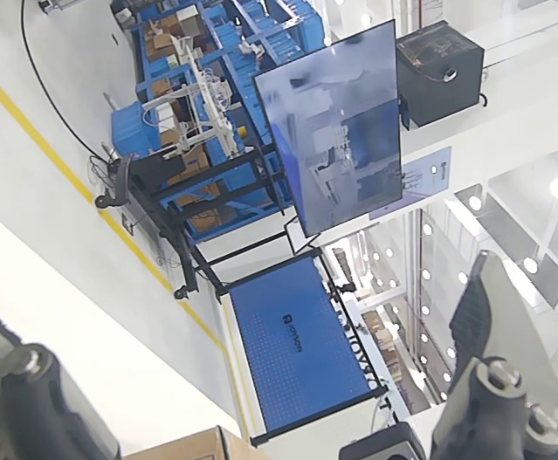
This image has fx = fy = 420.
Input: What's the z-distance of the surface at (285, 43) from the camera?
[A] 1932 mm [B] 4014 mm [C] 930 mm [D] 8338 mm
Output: B
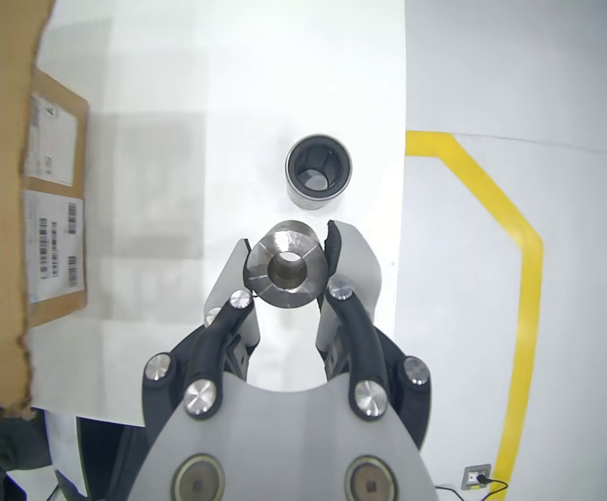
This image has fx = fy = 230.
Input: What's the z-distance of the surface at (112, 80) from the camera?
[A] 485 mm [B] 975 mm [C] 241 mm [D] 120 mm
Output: C
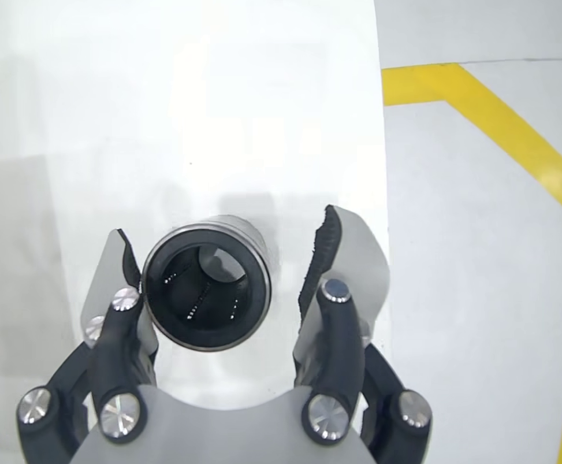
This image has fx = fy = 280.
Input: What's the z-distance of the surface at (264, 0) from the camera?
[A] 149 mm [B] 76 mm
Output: A
